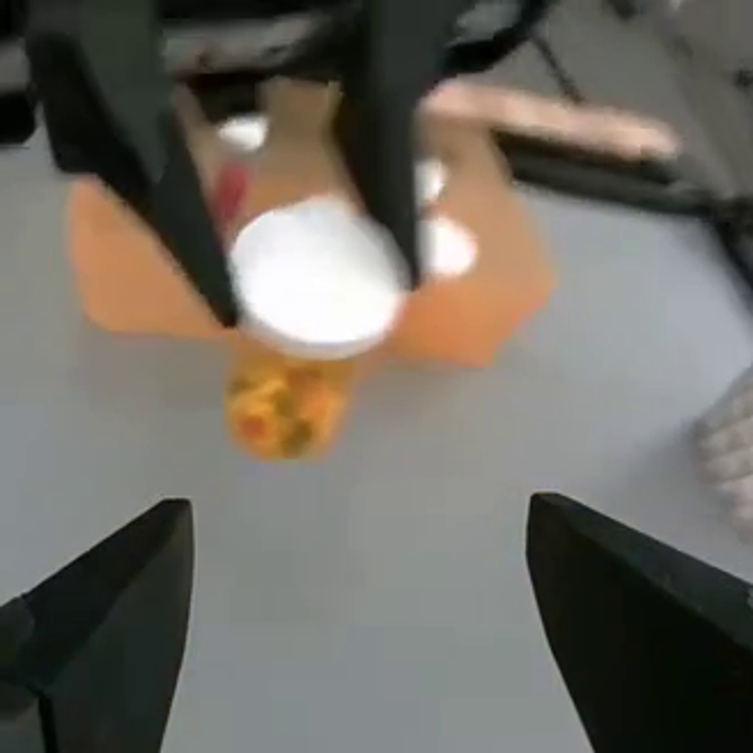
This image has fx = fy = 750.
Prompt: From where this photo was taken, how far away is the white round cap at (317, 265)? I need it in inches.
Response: 7.2 in

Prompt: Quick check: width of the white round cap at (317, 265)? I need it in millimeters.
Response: 43 mm

